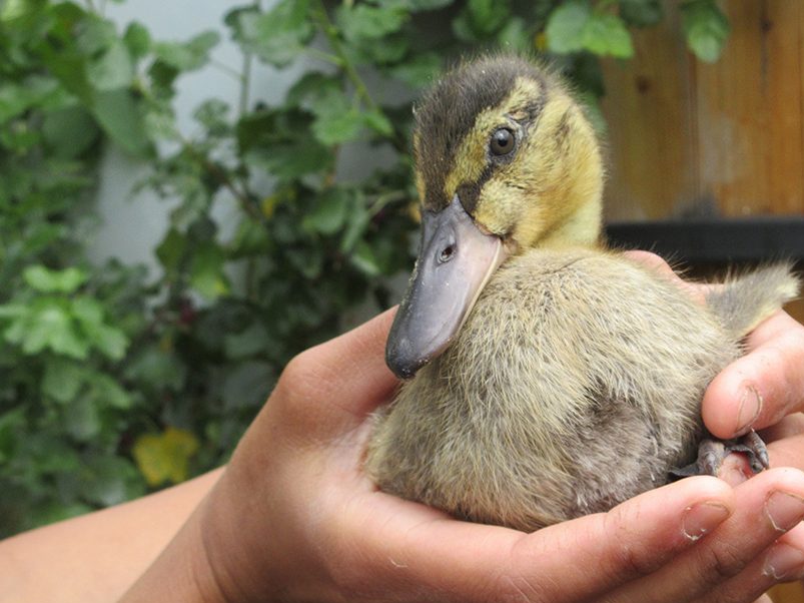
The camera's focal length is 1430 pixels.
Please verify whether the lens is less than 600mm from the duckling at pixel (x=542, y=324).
yes
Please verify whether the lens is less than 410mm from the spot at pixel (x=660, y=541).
yes
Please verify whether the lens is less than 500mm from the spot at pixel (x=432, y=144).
yes
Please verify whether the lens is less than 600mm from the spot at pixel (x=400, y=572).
yes
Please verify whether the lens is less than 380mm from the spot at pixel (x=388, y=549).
yes
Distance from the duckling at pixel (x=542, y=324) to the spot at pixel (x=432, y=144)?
about 1.9in
